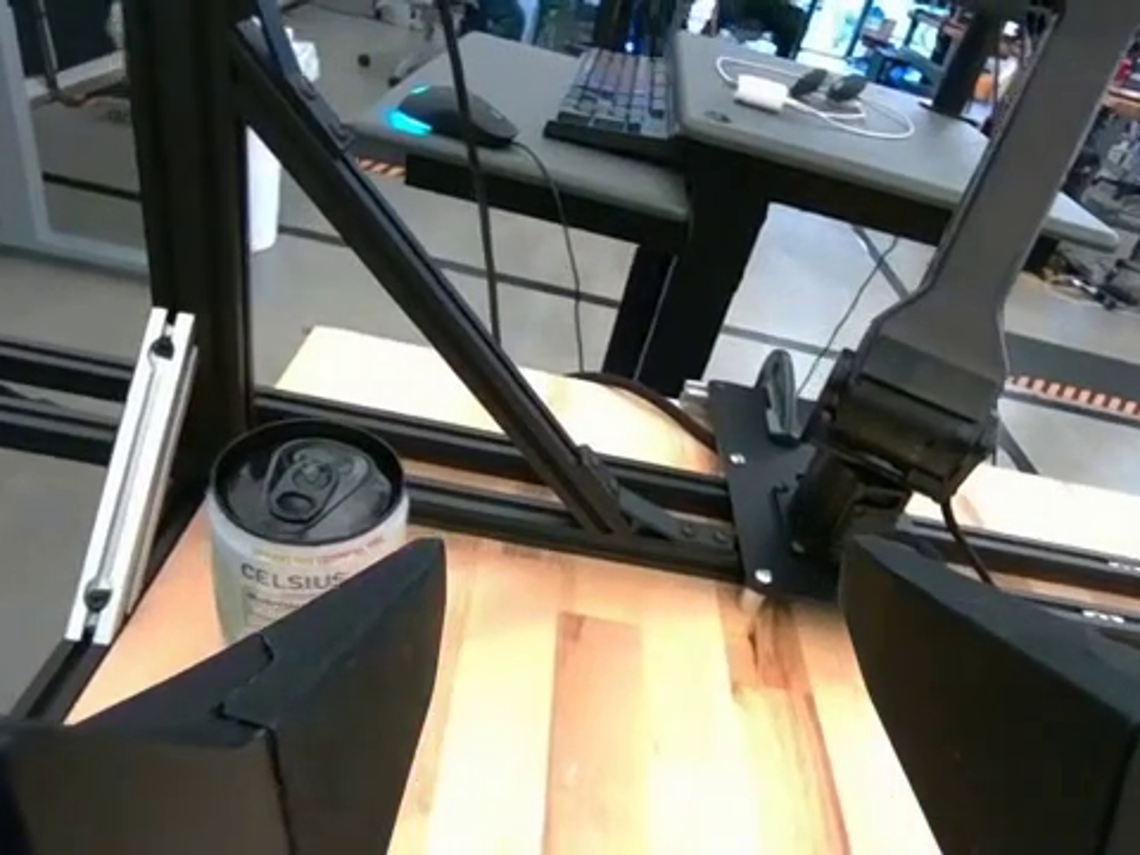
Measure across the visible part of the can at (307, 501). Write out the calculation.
True size: about 6.0 cm
Edge pixels: (212, 554), (395, 453)
Size in the image = sqrt((395 - 212)^2 + (554 - 453)^2) = 209 px
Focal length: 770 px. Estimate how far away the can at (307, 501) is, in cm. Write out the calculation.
Depth = focal length * true size / size in the image = 770 * 6.0 / 209 = 22.1 cm
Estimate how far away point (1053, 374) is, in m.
2.898
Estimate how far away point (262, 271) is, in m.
2.209
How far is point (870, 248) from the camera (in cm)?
355.1
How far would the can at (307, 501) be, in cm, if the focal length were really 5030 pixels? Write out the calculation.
Depth = focal length * true size / size in the image = 5030 * 6.0 / 209 = 144.4 cm
